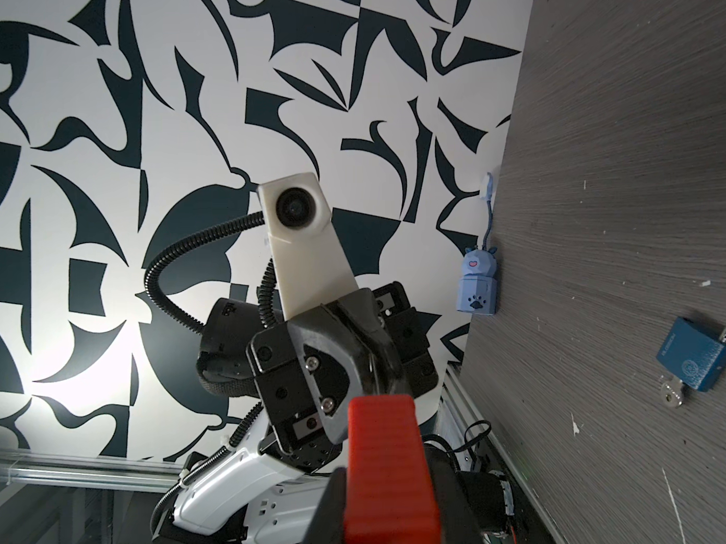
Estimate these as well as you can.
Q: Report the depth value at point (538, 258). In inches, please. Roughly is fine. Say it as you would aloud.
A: Eighteen inches.
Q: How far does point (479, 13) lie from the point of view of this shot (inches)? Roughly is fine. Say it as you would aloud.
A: Twenty-five inches.
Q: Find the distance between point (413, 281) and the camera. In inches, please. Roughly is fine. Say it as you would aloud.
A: Twenty-eight inches.
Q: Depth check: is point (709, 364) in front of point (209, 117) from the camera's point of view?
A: Yes.
